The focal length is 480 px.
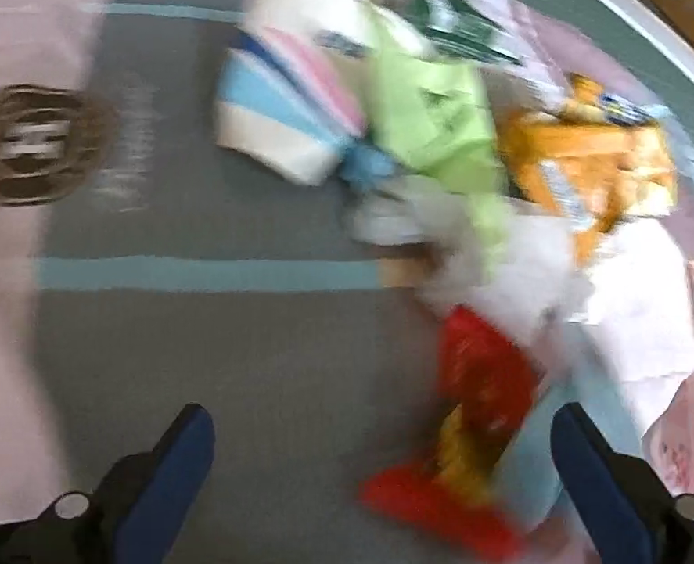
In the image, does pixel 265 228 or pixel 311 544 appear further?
pixel 265 228

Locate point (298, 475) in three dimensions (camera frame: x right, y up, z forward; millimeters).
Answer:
(-18, -70, 165)

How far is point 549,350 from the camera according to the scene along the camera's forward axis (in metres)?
0.237

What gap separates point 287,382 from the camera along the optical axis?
0.598 feet

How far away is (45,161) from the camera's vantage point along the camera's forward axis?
0.190 m

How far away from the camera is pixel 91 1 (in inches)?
10.02

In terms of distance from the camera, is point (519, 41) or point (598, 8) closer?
point (519, 41)

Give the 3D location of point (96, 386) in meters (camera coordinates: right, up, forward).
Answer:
(-0.091, -0.038, 0.155)

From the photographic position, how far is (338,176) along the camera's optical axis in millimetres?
246

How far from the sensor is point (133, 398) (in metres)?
0.158

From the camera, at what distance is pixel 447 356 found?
0.688ft

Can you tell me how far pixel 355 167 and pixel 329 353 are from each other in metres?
0.088

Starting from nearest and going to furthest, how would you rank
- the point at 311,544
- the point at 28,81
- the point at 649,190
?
the point at 311,544 → the point at 28,81 → the point at 649,190

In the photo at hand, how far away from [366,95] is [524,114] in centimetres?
11.1

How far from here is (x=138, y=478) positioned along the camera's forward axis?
8.1 cm

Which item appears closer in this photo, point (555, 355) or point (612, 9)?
point (555, 355)

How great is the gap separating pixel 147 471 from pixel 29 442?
0.090m

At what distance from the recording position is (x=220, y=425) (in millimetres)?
165

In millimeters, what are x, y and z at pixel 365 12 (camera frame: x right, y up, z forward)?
(6, 114, 180)

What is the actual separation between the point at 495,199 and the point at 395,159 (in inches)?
2.03

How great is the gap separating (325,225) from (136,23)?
19.2cm

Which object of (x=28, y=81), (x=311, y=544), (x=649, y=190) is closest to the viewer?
(x=311, y=544)

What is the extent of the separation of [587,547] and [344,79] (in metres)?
0.242
